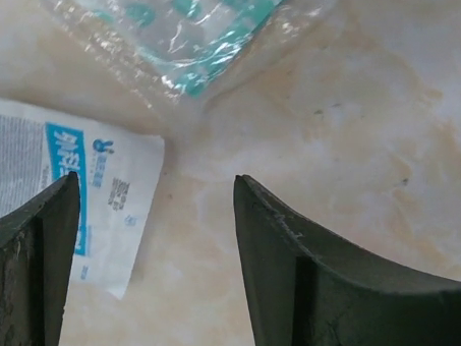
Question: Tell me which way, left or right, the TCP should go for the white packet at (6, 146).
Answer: Left, that's it.

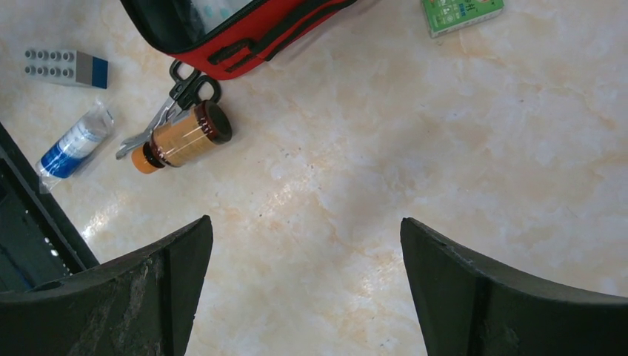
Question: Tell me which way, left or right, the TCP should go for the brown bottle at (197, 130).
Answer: Left, that's it.

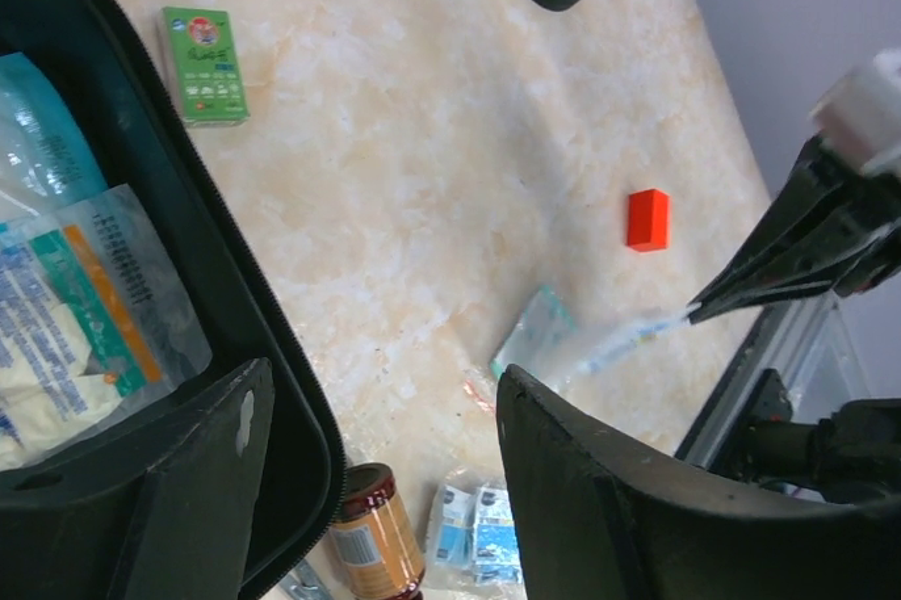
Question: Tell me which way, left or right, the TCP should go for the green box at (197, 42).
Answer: Left, that's it.

